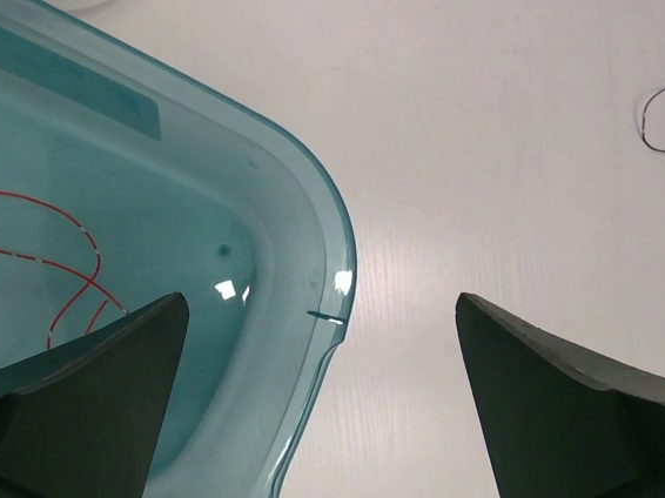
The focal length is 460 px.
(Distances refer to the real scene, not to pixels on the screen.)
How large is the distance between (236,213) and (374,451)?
0.604 ft

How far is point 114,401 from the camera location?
100 millimetres

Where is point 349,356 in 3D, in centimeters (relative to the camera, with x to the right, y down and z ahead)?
(1.1, 7.2, 30.9)

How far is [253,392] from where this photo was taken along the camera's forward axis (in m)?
0.254

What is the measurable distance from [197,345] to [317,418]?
92 mm

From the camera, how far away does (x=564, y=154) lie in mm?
365

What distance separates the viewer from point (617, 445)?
0.227ft

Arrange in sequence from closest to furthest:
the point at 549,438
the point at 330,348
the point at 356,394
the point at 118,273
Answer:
the point at 549,438 < the point at 330,348 < the point at 118,273 < the point at 356,394

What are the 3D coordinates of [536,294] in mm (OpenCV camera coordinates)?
(155, 34, 352)

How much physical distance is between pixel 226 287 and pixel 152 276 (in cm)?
4.5

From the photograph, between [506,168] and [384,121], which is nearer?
[384,121]

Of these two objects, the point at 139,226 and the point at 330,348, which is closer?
the point at 330,348

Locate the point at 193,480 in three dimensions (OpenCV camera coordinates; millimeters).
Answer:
(-85, 142, 278)

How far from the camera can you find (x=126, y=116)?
0.238 m

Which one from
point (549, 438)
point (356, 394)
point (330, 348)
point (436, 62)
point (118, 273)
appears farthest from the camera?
point (436, 62)

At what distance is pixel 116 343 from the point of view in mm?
101

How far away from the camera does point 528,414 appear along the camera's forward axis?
0.099 metres

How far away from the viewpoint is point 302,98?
12.13 inches

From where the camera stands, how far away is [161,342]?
0.127 m

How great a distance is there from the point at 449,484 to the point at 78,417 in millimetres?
306

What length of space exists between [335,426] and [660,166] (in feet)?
1.137

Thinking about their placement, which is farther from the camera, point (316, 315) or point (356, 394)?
point (356, 394)

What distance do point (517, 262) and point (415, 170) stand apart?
106 millimetres
